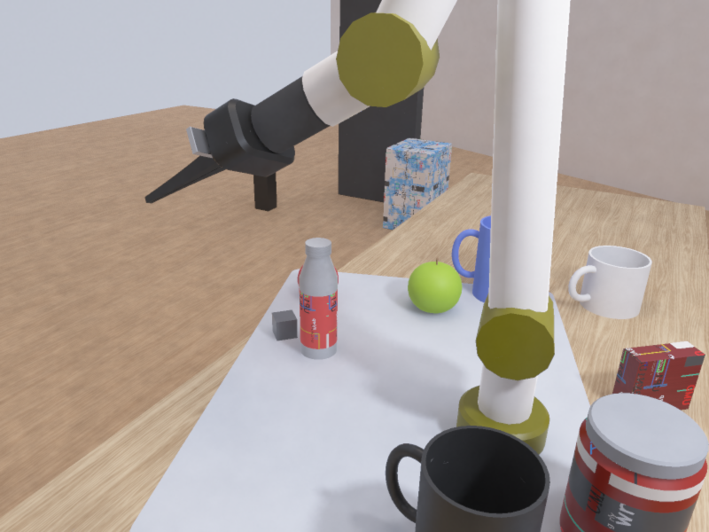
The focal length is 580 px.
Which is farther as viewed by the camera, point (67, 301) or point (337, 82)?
point (67, 301)

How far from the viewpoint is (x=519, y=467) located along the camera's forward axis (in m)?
0.434

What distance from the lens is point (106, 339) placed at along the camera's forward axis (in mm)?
1983

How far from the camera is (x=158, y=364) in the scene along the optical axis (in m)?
1.850

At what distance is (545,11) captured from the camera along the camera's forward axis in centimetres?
41.4

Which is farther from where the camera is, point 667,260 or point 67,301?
point 67,301

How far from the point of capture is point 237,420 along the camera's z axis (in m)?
0.604

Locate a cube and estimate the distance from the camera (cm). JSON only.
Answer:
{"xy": [284, 324], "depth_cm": 74.2}

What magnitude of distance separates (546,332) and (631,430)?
0.337 ft

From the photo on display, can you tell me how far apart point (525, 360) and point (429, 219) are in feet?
2.307

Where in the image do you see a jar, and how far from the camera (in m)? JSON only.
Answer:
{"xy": [634, 468], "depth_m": 0.402}

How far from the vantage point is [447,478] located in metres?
0.457

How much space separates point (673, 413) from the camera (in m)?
0.442

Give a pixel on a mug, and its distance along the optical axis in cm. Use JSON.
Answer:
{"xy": [612, 282], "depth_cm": 80.5}

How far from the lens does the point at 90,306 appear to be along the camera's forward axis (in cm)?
219.2

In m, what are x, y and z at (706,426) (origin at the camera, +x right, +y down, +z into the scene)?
(0.370, 0.169, 0.613)

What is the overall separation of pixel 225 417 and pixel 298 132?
30.5cm

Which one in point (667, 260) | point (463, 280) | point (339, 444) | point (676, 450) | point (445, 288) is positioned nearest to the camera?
point (676, 450)

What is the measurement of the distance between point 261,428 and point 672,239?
2.956 ft

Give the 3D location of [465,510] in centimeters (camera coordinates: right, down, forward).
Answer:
(7.0, 15.5, 36.9)

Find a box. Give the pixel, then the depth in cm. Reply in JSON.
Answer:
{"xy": [660, 372], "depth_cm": 60.6}
